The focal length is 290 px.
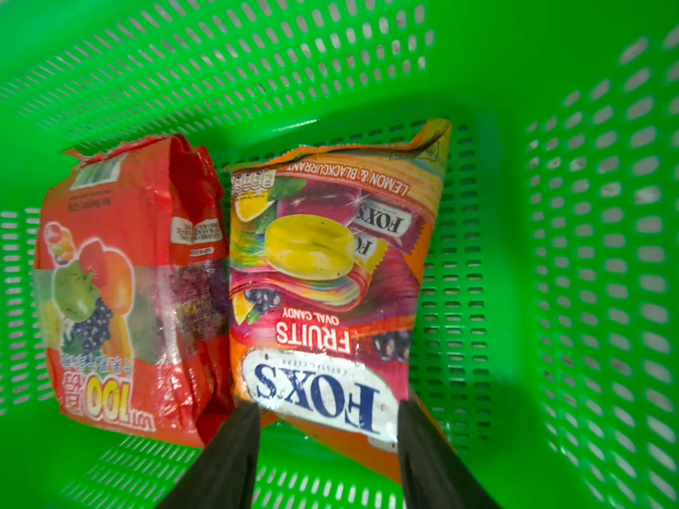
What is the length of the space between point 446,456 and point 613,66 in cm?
11.1

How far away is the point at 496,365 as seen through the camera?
0.487 ft

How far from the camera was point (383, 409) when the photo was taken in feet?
0.42

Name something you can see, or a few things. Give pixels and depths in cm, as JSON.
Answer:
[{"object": "red bag", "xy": [121, 282], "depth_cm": 15.5}, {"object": "orange-yellow bag", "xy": [324, 265], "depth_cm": 13.5}]

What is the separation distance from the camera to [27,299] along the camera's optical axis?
0.19 m

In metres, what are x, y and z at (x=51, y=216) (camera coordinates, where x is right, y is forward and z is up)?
(-0.183, 0.173, 0.022)

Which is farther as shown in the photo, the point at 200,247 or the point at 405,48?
the point at 200,247

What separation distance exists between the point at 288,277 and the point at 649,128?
13.1 centimetres

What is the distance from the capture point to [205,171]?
0.17 m

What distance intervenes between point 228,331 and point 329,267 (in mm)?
85

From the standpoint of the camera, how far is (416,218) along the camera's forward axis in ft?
0.40

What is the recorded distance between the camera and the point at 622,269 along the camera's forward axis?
0.09m

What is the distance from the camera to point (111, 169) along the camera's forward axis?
157 mm

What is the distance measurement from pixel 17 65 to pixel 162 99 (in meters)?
0.06

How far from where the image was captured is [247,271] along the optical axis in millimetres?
152

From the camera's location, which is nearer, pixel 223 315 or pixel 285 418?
pixel 285 418

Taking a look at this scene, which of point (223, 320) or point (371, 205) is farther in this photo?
point (223, 320)

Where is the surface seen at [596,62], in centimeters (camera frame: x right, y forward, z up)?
(7.9, 9.1, 5.5)
